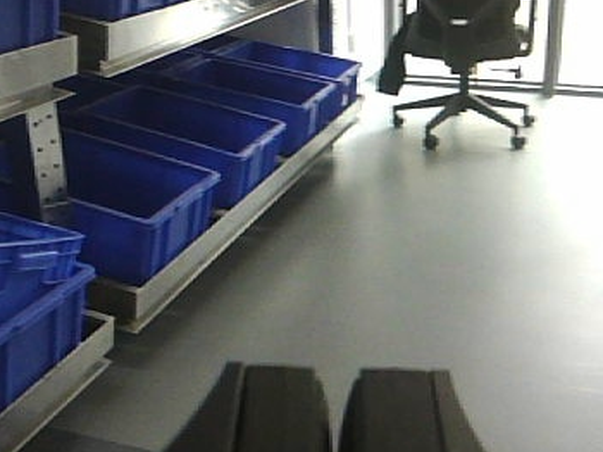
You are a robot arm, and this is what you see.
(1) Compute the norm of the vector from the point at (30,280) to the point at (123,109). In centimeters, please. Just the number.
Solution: 118.7
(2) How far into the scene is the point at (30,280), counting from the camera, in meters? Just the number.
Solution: 1.342
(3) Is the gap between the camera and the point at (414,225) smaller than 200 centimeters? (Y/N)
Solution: N
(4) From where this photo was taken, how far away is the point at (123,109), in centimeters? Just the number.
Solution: 244.9
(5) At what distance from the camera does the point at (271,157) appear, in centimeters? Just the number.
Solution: 236.5
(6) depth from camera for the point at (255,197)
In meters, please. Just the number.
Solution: 2.270
